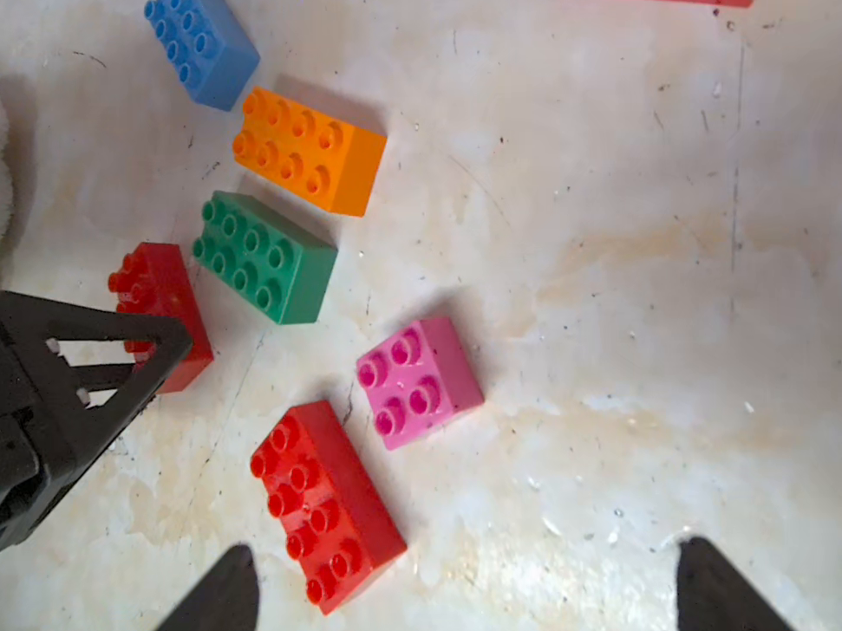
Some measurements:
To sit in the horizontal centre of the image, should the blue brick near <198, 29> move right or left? right
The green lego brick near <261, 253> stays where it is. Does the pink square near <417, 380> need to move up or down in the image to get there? up
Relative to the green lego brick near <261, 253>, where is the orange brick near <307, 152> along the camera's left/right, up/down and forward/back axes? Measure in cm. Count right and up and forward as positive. (2.2, 3.7, -1.0)
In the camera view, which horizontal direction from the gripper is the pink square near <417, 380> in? left
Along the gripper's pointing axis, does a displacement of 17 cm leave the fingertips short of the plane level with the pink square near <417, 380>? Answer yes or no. No
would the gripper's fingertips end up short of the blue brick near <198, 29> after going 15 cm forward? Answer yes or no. Yes
